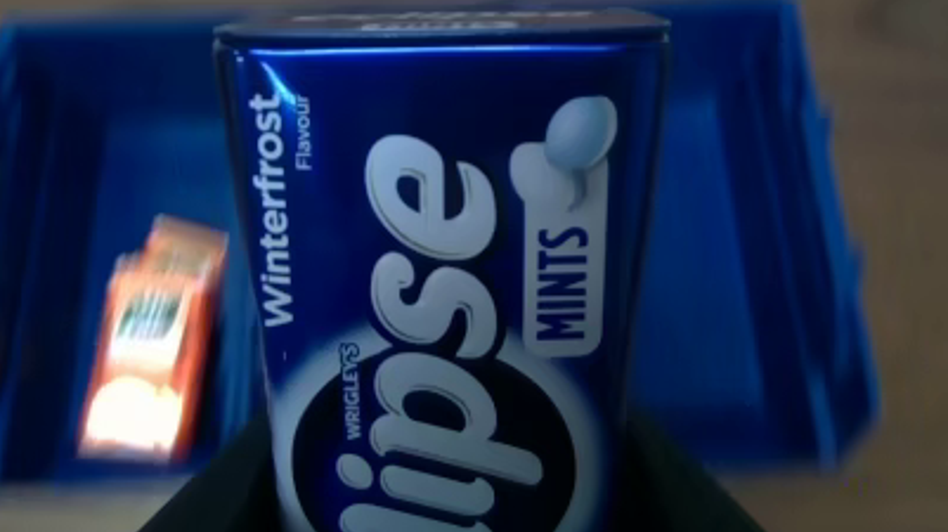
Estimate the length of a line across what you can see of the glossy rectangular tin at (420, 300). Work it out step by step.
Real size ~ 3.2 cm
Edges: (258, 300), (634, 300)
Apparent size = 634 - 258 = 376 px
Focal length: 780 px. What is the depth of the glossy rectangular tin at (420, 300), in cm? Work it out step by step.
Distance from the camera = focal length * real size / apparent size = 780 * 3.2 / 376 = 6.6 cm
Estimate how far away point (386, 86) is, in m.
0.06
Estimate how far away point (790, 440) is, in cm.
28.5
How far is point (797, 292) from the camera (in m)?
0.28
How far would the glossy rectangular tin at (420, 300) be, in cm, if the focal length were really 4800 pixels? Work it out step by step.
Distance from the camera = focal length * real size / apparent size = 4800 * 3.2 / 376 = 40.9 cm
